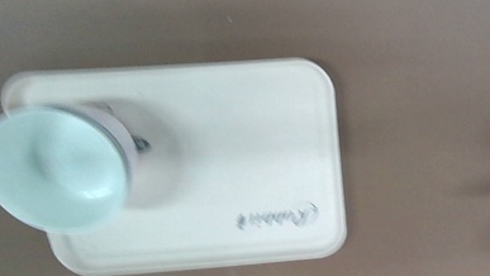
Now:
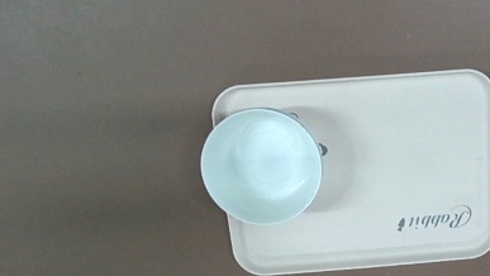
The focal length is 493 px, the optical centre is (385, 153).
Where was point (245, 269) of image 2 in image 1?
[70, 268]
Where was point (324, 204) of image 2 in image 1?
[153, 200]
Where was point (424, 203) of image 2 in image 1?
[264, 200]
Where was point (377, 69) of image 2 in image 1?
[197, 56]
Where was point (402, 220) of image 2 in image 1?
[241, 218]
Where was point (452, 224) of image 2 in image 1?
[297, 222]
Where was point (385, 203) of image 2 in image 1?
[221, 200]
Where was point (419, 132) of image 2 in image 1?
[251, 126]
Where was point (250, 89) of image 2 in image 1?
[49, 77]
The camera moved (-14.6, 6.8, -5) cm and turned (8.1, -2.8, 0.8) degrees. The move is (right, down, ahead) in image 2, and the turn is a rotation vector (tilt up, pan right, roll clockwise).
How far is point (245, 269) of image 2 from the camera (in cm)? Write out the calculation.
Match in image 1: (70, 268)
Lens distortion: small
Corrected for the turn = (70, 268) rotated by (-8.1, 2.8, -0.8) degrees = (92, 344)
Disparity in x = 92 - 245 = -153 px
Pixels from centre = 92 - 385 = -293 px
Depth = (focal length * move right - pixels from centre * move ahead) / disparity = (493 * (-14.6) - (-293) * (-5)) / (-153) = (-7197.8 - 1465) / (-153) = -8662.8 / (-153) = 56.6 cm
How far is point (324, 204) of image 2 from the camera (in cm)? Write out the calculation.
Match in image 1: (153, 200)
Lens distortion: small
Corrected for the turn = (153, 200) rotated by (-8.1, 2.8, -0.8) degrees = (178, 273)
Disparity in x = 178 - 324 = -146 px
Pixels from centre = 178 - 385 = -207 px
Depth = (focal length * move right - pixels from centre * move ahead) / disparity = (493 * (-14.6) - (-207) * (-5)) / (-146) = (-7197.8 - 1035) / (-146) = -8232.8 / (-146) = 56.4 cm
